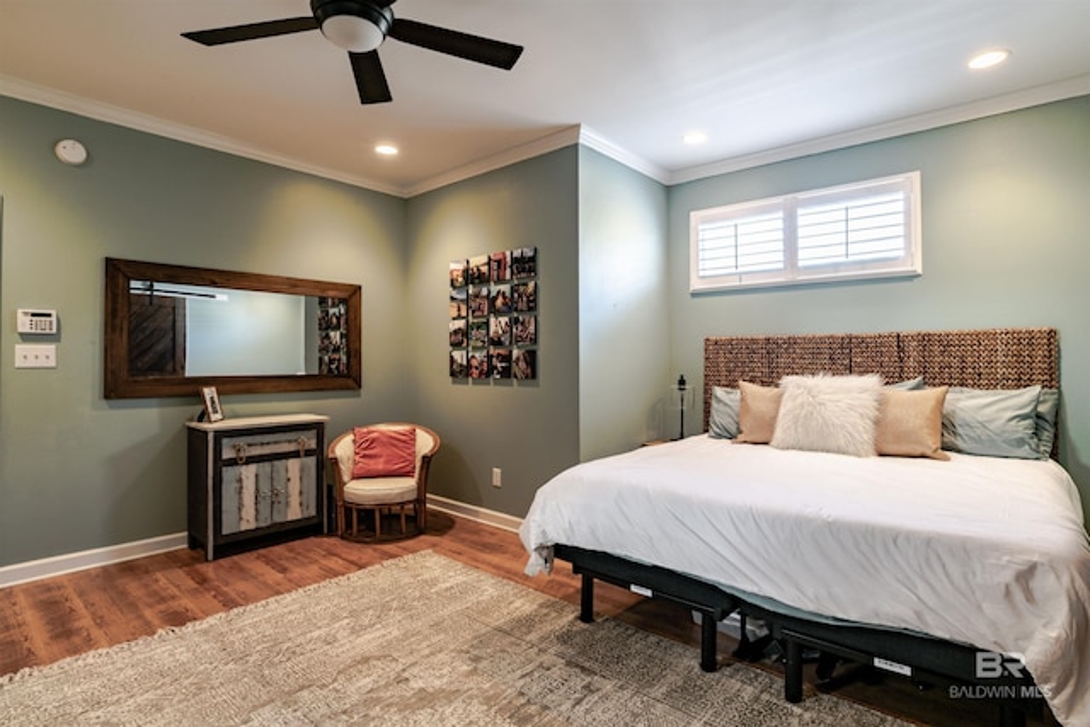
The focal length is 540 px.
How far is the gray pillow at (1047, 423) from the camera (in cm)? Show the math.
Edges: (1050, 388), (1042, 459)
True size ≈ 39.1 cm
Apparent size = √((1050 - 1042)² + (459 - 388)²) = 71 px
Distance from the camera = focal length × true size / apparent size = 540 × 39.1 / 71 = 297.4 cm
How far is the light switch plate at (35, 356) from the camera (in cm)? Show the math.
Edges: (14, 356), (56, 356)
True size ≈ 23.8 cm
Apparent size = 56 - 14 = 42 px
Distance from the camera = focal length × true size / apparent size = 540 × 23.8 / 42 = 306.0 cm
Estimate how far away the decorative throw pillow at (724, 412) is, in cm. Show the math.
Edges: (726, 386), (723, 438)
True size ≈ 35.2 cm
Apparent size = √((726 - 723)² + (438 - 386)²) = 52 px
Distance from the camera = focal length × true size / apparent size = 540 × 35.2 / 52 = 365.5 cm
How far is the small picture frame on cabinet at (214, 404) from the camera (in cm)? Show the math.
Edges: (208, 385), (215, 422)
True size ≈ 24.3 cm
Apparent size = √((215 - 208)² + (422 - 385)²) = 38 px
Distance from the camera = focal length × true size / apparent size = 540 × 24.3 / 38 = 345.3 cm
